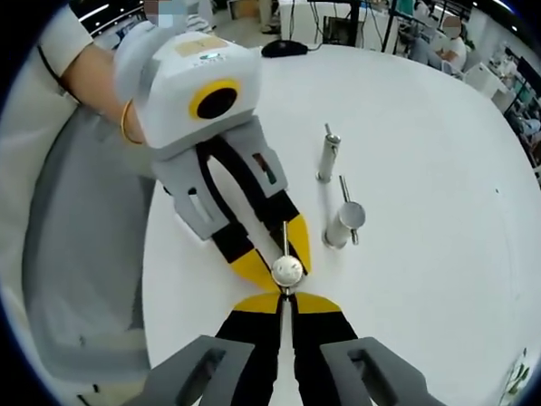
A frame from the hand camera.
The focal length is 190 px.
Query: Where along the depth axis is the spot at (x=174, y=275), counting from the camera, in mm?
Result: 179 millimeters
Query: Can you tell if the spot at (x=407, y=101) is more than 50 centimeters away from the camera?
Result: no
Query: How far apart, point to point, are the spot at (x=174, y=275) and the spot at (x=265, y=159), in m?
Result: 0.154 meters
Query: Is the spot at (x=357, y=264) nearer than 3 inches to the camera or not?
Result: no
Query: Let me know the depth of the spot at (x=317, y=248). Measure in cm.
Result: 17.7 centimeters
